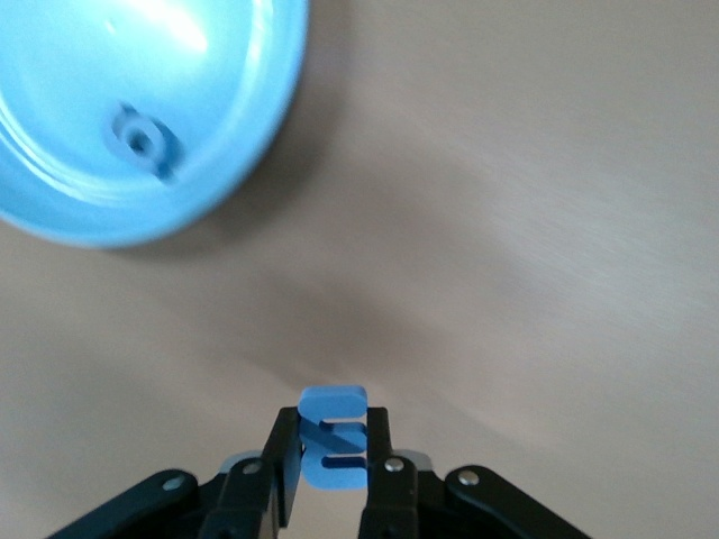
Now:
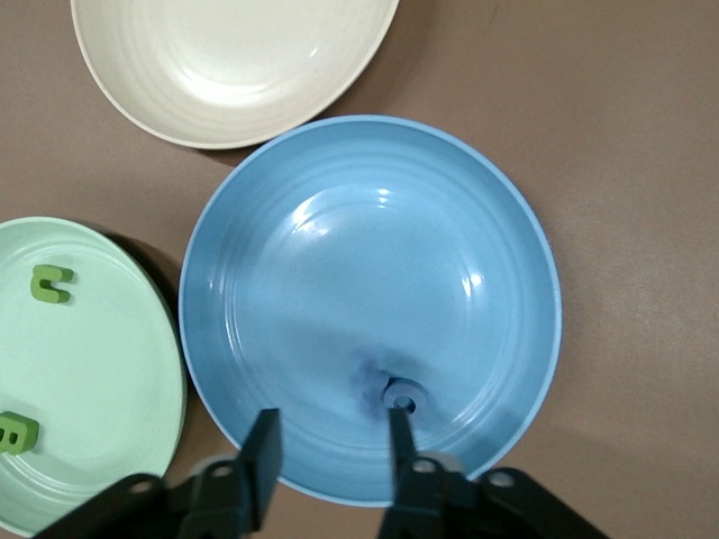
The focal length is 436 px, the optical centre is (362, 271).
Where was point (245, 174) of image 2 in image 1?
out of view
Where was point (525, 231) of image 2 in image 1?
out of view
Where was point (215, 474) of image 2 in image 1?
on the gripper
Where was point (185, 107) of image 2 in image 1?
out of view
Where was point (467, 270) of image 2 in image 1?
out of view
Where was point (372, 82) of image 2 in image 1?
out of view
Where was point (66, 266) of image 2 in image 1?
out of view
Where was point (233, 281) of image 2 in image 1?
out of view
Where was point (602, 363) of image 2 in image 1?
[332, 106]
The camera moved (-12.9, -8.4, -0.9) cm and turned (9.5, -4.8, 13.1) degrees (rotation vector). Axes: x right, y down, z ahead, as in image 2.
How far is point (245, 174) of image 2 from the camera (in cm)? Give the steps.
Match in image 1: out of view, so can't triangulate
Depth by eye ≈ 22.6 cm
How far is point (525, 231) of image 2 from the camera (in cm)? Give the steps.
Match in image 1: out of view, so can't triangulate
Depth by eye ≈ 20.3 cm
